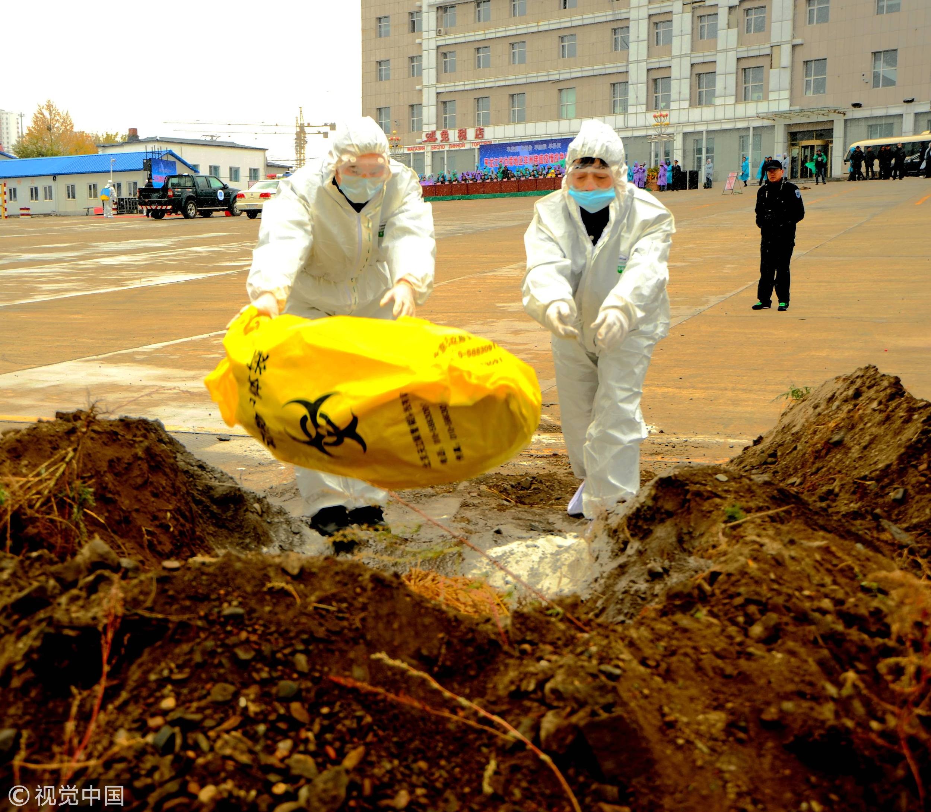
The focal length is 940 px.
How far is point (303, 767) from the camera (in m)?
1.872
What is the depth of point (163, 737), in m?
1.875
